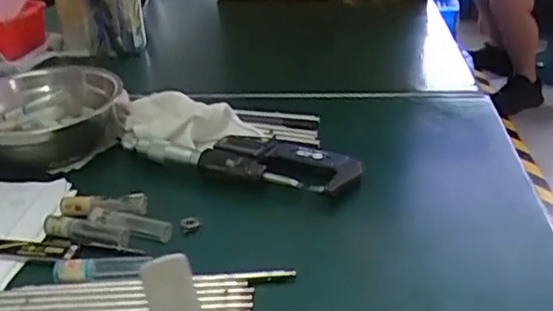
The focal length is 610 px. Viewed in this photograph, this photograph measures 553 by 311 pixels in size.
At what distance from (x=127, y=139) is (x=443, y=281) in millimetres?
253

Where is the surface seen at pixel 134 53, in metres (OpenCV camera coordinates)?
(-0.152, -0.109, 0.658)

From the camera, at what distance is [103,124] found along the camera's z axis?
48.0 cm

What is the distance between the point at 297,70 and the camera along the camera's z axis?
3.549 feet

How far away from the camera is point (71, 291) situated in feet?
1.122

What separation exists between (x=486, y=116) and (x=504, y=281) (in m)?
0.200

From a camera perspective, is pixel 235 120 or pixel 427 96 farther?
pixel 427 96

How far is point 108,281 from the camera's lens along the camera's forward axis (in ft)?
1.157

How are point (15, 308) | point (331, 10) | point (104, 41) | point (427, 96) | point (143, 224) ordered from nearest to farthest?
point (15, 308) → point (143, 224) → point (427, 96) → point (104, 41) → point (331, 10)

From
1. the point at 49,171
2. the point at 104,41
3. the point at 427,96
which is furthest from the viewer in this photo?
the point at 104,41

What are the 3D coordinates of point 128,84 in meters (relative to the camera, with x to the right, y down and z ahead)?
(-0.164, -0.078, 0.678)

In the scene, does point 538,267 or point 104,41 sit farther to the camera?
point 104,41

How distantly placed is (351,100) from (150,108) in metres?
0.179

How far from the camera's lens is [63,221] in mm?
388

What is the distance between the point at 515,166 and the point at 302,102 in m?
0.190

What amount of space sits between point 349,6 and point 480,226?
0.443 m

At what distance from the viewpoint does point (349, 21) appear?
82.8 centimetres

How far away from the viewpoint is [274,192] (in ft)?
1.389

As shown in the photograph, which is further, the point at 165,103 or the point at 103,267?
the point at 165,103

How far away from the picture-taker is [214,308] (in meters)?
0.327

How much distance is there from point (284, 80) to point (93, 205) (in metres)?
0.774

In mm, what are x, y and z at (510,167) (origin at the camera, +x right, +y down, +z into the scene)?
(169, 9, 438)

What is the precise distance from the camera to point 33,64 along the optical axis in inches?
26.72
